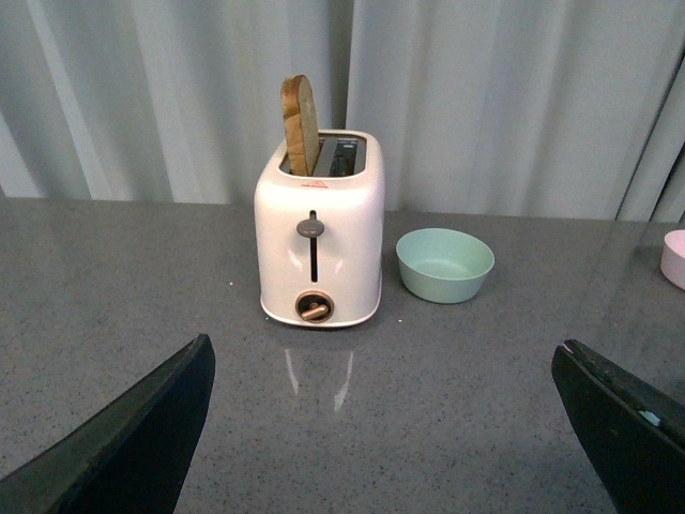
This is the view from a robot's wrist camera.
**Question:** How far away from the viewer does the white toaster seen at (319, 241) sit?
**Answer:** 39.5 centimeters

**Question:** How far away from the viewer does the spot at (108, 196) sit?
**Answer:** 74.6 centimeters

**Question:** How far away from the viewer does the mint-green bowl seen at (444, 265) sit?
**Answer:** 57.9 centimeters

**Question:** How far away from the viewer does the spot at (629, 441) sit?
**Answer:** 7.7 centimeters

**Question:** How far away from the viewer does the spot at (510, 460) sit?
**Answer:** 34.0 centimeters

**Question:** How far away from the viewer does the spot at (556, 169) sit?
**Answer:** 68.4 centimeters

